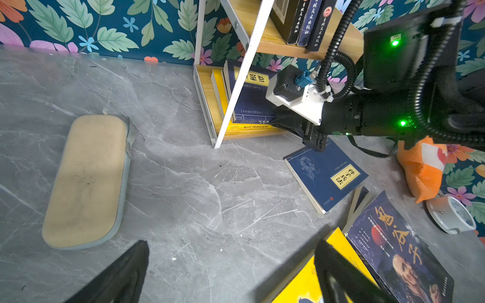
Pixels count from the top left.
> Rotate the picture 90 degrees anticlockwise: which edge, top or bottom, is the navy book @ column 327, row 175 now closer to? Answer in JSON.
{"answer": "top"}
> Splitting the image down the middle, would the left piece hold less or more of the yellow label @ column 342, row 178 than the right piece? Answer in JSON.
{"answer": "less"}
